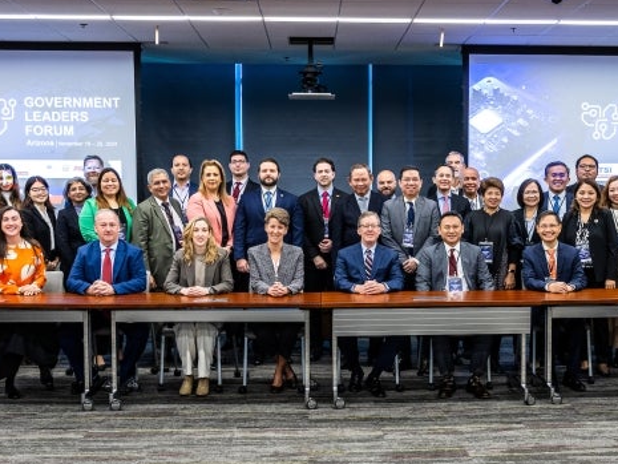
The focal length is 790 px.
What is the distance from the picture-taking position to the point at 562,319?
17.4 ft

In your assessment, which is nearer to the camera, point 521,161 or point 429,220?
point 429,220

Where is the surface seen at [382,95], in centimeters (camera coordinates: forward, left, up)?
(993, -92, 172)

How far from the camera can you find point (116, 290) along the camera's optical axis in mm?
5063

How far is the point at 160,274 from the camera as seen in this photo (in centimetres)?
592

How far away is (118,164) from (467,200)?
391 cm

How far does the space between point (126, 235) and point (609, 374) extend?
3633 mm

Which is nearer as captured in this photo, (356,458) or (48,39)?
(356,458)

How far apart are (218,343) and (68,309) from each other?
982 mm

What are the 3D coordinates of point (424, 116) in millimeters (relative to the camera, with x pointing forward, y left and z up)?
(9930, -1454, 1454)

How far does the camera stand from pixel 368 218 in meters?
5.14

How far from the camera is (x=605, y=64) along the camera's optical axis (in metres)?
8.29

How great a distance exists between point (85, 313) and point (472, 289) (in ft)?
8.05

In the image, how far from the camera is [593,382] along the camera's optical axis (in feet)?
17.4

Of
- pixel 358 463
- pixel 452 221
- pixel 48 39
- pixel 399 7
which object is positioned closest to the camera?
pixel 358 463

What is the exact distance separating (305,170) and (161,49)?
2365mm

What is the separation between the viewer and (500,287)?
19.1ft

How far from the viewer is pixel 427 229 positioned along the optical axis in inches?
226

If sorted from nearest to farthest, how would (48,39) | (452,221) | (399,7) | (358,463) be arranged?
1. (358,463)
2. (452,221)
3. (399,7)
4. (48,39)

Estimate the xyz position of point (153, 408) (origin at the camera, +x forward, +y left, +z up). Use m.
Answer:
(4.78, 0.92, -1.05)

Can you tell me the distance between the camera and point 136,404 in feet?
16.0

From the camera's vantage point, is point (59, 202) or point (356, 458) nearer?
point (356, 458)

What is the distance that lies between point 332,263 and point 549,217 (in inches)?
69.2
